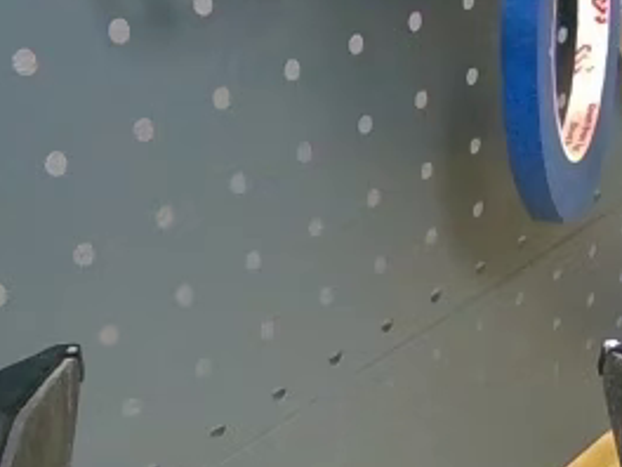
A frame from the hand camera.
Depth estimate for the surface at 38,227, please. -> about 211 millimeters
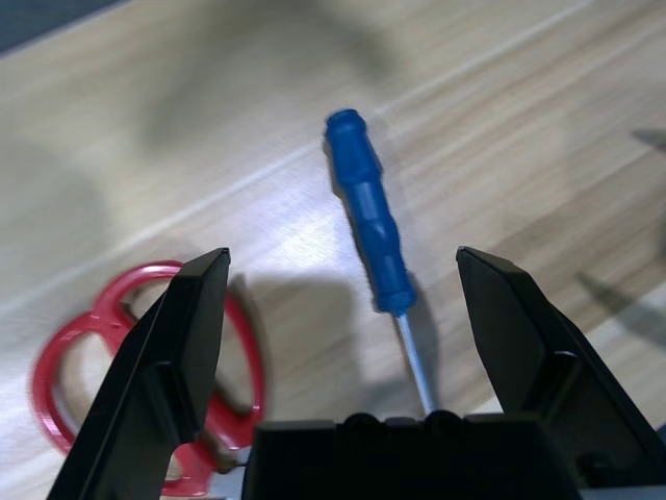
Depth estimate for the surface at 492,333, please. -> about 108 millimeters
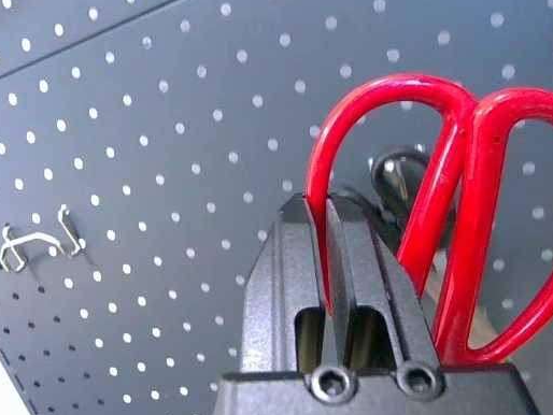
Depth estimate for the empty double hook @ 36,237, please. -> about 283 millimeters
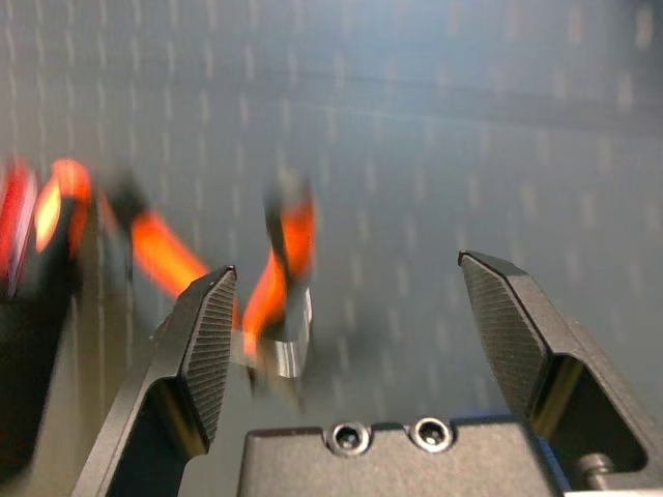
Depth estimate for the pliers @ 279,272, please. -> about 212 millimeters
